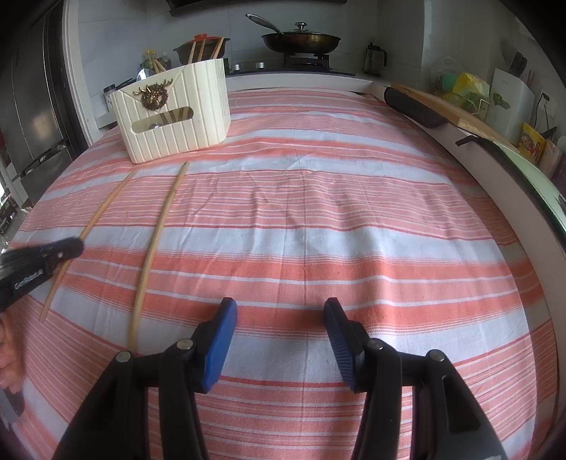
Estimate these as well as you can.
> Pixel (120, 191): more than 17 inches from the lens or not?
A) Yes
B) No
B)
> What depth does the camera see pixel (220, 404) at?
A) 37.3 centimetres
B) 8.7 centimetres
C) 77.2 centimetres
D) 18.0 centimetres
B)
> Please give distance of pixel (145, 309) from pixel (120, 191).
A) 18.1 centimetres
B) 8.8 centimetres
A)
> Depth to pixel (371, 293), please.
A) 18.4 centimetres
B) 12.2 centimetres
B)
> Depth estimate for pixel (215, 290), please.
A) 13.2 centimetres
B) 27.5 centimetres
A)
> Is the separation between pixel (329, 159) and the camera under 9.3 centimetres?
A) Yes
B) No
B)
